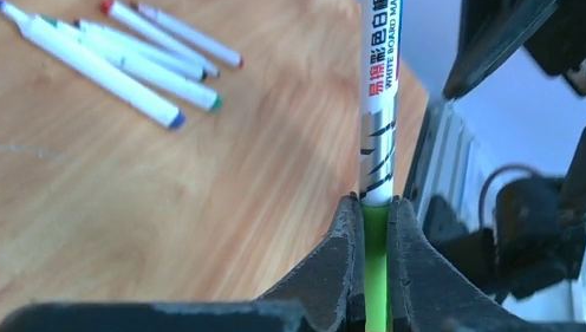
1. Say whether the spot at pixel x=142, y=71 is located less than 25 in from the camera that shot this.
Yep.
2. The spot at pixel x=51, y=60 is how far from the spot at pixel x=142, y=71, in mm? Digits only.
49
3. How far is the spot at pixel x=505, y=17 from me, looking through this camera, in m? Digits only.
0.174
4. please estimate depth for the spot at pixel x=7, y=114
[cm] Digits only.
26.5
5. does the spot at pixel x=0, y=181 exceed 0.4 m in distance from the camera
Nope.
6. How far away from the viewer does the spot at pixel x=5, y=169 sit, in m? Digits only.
0.254
